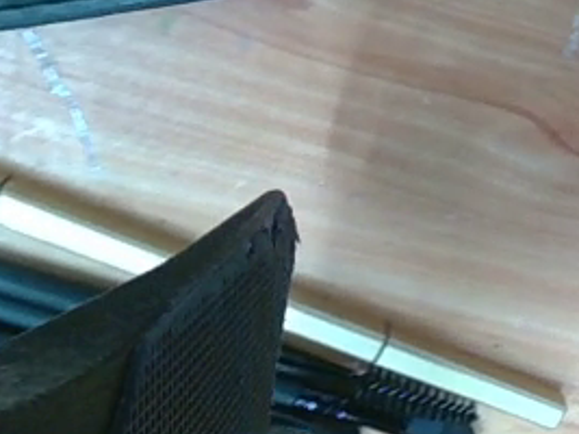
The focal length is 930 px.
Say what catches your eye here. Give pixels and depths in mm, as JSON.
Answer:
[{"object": "pale stick", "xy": [124, 244], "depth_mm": 181}]

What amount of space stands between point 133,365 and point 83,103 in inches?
3.58

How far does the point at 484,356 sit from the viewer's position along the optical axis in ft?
0.62

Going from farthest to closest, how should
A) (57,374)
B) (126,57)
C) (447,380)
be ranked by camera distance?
(447,380) > (126,57) > (57,374)

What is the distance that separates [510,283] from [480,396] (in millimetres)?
25

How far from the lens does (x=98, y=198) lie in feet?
0.59

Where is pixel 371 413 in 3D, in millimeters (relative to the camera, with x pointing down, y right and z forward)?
(39, 17, 192)

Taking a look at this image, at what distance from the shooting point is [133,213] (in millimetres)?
180

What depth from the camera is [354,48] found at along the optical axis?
16.1 centimetres

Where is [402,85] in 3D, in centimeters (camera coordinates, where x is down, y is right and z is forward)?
(-2.3, 2.0, 16.3)

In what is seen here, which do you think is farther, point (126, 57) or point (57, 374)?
point (126, 57)

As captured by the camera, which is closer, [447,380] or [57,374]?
[57,374]

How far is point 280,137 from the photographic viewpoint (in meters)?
0.17

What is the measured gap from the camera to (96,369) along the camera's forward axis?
8.6 centimetres

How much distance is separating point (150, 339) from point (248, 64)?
0.263 ft

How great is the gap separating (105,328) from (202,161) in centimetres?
7.9

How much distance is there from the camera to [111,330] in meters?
0.10

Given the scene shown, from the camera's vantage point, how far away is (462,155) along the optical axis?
6.63 inches
